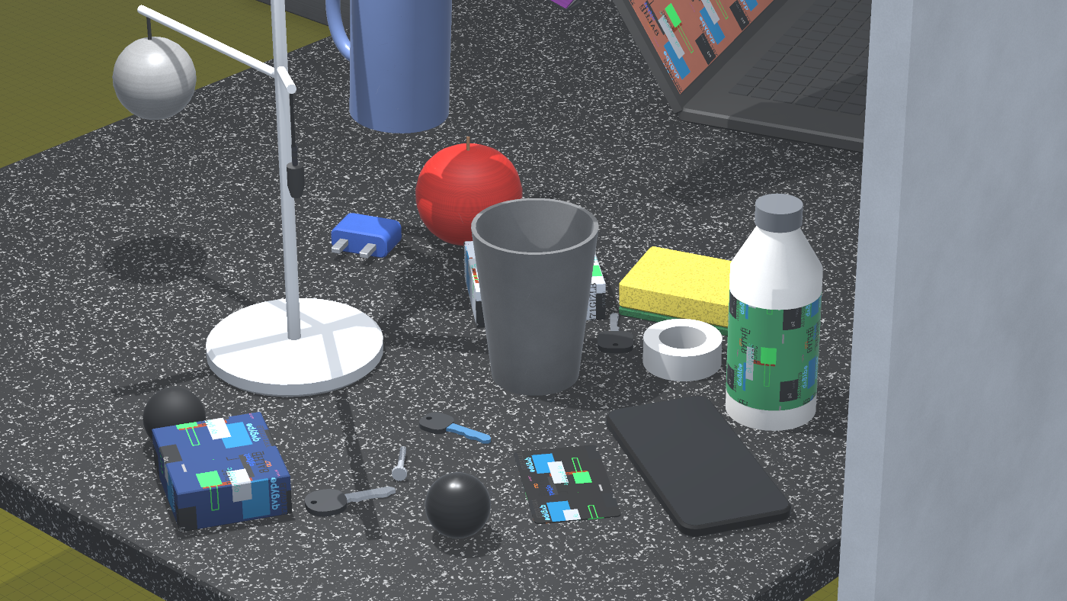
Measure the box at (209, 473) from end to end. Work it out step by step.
Physical size: about 7.6 cm
Opposite edges: (161, 481), (283, 461)
Apparent size = sqrt((283 - 161)^2 + (481 - 461)^2) = 124 px
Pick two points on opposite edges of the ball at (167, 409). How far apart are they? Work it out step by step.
Physical size: about 3.7 cm
Opposite edges: (143, 419), (198, 399)
Apparent size = sqrt((198 - 143)^2 + (419 - 399)^2) = 59 px
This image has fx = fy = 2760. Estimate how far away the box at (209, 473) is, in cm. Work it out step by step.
Distance = focal length * physical size / apparent size = 2760 * 7.6 / 124 = 169.2 cm
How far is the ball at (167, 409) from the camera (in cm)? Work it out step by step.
Distance = focal length * physical size / apparent size = 2760 * 3.7 / 59 = 173.1 cm
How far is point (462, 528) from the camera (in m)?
1.654
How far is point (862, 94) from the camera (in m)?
2.231
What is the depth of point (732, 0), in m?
2.333
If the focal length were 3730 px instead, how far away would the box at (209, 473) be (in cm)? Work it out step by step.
Distance = focal length * physical size / apparent size = 3730 * 7.6 / 124 = 228.6 cm
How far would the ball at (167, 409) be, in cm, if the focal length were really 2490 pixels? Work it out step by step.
Distance = focal length * physical size / apparent size = 2490 * 3.7 / 59 = 156.2 cm
